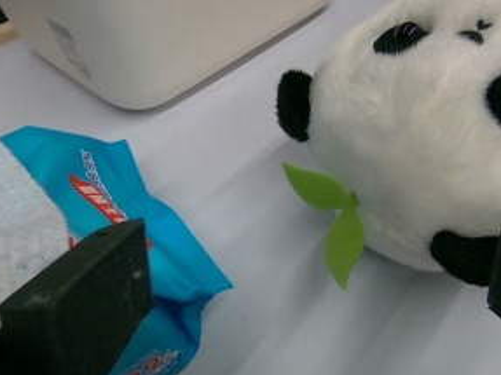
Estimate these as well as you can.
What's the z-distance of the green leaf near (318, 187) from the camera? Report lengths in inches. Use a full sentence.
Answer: Looking through the camera, the green leaf near (318, 187) is about 6.6 in away.
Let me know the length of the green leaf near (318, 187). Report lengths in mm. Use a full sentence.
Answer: The object referred to as the green leaf near (318, 187) is roughly 28 mm long.
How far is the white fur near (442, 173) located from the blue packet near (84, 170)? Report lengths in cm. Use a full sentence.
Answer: The straight-line distance between the white fur near (442, 173) and the blue packet near (84, 170) is 14.9 cm.
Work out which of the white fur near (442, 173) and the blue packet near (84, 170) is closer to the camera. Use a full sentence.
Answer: From the camera's viewpoint, the closer of the white fur near (442, 173) and the blue packet near (84, 170) is the white fur.
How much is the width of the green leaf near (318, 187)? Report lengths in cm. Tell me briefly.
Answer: The green leaf near (318, 187) measures 1.4 cm across.
